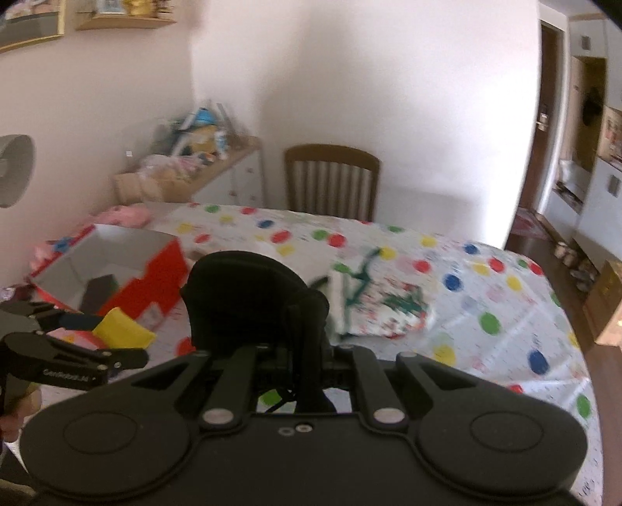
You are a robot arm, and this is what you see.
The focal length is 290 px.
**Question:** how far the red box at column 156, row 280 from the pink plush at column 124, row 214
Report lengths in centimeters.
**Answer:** 45.3

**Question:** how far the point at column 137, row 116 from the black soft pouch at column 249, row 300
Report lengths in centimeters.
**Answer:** 112.7

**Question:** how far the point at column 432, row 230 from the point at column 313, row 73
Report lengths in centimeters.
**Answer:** 91.1

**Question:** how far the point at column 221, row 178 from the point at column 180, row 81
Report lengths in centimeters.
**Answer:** 60.1

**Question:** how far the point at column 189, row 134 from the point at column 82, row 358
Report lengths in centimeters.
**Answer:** 96.3

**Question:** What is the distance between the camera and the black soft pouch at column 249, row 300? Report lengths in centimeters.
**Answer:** 13.7

